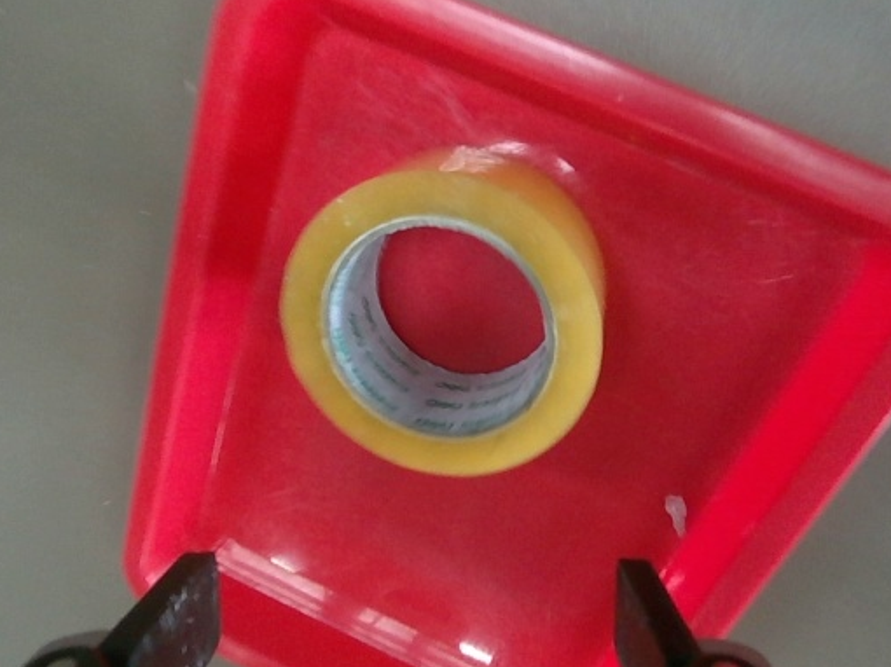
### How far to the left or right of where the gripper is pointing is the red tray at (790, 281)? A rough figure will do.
right 13 cm

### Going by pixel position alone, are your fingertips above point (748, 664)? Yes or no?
yes

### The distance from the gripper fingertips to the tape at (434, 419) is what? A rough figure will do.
around 10 cm

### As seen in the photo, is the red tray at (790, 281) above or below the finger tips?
above

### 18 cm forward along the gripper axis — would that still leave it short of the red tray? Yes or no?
no

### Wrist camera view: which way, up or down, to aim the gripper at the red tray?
up

